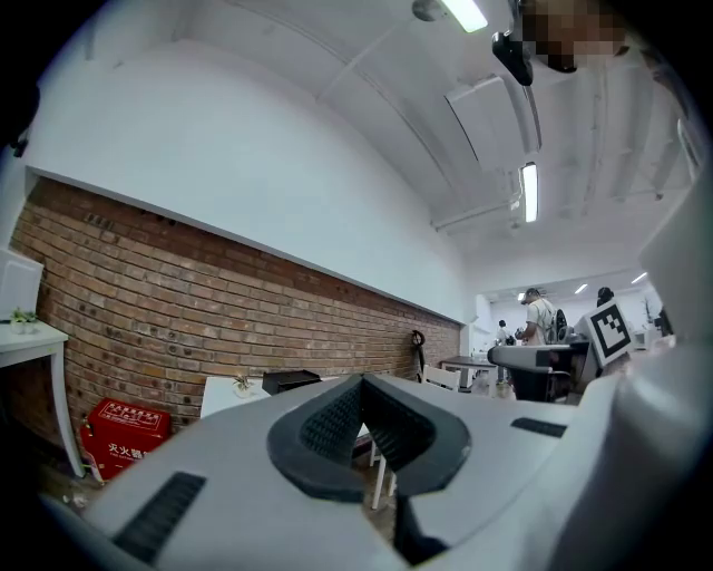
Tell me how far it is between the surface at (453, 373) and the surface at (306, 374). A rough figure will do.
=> 94 centimetres
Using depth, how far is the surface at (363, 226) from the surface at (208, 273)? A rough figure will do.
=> 108 centimetres
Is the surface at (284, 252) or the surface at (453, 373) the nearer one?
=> the surface at (284, 252)
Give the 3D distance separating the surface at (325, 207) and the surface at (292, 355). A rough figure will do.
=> 96 centimetres
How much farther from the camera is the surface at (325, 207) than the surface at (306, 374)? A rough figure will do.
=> 25 centimetres
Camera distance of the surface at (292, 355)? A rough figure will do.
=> 91 centimetres
